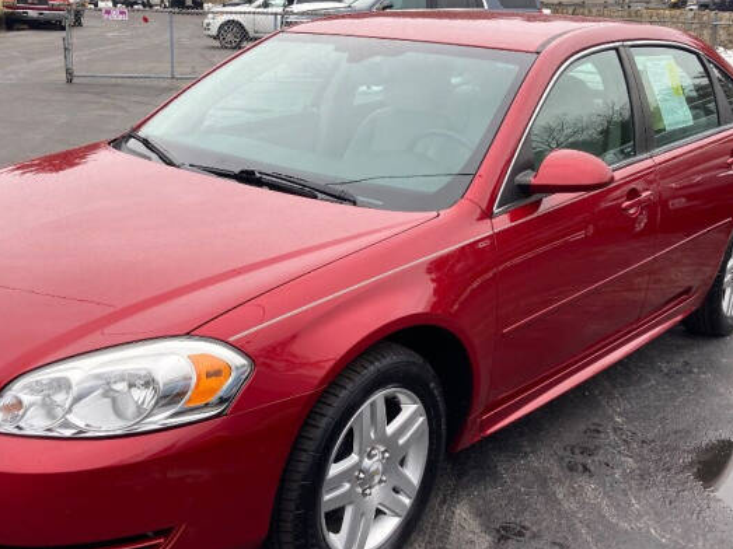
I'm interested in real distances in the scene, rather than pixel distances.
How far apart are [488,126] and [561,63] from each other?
480 mm

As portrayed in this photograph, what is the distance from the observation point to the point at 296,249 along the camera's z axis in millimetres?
2473

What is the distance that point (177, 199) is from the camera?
2879 mm

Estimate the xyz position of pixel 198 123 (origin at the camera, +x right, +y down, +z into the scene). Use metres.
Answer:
(-0.70, -0.63, 3.60)

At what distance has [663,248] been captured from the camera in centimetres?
389

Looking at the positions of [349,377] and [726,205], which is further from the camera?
[726,205]

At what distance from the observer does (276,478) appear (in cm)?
225

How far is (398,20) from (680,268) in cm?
169

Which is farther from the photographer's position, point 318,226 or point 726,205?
point 726,205

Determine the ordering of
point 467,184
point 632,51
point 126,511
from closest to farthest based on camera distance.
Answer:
point 126,511, point 467,184, point 632,51

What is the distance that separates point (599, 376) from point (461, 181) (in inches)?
73.1

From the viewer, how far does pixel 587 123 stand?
3.49m

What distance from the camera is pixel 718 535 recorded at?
10.3 ft

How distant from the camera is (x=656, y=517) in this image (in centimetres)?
321

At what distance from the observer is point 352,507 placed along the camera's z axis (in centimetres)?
254

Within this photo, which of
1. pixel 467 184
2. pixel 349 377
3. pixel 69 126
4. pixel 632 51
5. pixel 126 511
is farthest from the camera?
pixel 69 126

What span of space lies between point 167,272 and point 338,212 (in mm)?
641

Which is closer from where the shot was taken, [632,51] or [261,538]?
[261,538]

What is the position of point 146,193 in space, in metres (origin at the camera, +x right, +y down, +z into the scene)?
(-0.75, -0.28, 2.94)

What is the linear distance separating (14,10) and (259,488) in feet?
107

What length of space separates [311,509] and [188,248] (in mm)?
803

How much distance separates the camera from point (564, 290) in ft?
10.7

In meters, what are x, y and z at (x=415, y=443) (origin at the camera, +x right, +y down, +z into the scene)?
(0.15, 0.52, 2.74)
